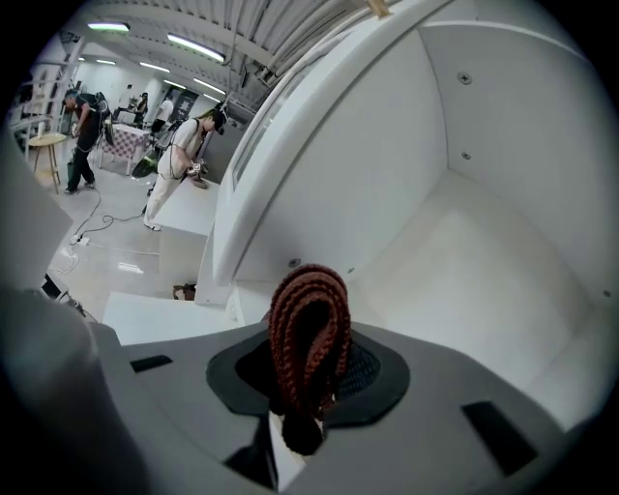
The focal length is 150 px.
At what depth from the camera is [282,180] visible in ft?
0.32

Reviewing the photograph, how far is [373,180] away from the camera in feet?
0.44

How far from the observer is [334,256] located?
19.0 cm

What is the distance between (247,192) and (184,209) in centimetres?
129.0

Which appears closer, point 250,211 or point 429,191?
point 250,211

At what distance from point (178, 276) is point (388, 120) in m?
1.46

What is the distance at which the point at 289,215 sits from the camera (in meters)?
0.12

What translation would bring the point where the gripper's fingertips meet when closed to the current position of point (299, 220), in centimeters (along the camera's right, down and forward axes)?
(-0.3, -7.6, 2.2)

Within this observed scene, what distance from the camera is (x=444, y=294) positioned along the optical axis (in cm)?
17.7

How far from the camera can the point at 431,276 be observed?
19.7cm

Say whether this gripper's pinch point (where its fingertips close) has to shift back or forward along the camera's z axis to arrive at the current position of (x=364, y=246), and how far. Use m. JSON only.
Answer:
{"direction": "forward", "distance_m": 0.103}

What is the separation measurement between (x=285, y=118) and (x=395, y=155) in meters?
0.11

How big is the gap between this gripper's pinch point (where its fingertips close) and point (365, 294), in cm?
20.1

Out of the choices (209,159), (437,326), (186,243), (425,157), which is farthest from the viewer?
(209,159)

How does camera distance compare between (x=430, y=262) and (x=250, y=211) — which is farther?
(x=430, y=262)

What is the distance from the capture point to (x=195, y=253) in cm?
92.5

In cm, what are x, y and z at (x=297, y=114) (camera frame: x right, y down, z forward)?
(-0.9, -8.7, 7.7)

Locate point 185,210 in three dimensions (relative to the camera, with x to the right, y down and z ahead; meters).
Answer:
(-0.995, -0.286, 0.932)

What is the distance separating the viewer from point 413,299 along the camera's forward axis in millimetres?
209

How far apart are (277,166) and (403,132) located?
13.2 centimetres

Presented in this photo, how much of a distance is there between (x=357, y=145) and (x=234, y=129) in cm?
248.8

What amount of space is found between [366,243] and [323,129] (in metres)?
0.16

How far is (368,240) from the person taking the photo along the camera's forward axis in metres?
0.20

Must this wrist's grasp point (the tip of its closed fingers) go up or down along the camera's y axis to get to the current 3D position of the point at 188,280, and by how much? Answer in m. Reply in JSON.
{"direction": "down", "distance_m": 0.239}

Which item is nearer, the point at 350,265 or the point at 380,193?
the point at 380,193

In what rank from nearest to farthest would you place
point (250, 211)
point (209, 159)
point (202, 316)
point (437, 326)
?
1. point (250, 211)
2. point (437, 326)
3. point (202, 316)
4. point (209, 159)

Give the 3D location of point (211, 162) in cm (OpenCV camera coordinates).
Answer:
(-145.9, -122.5, 173.1)
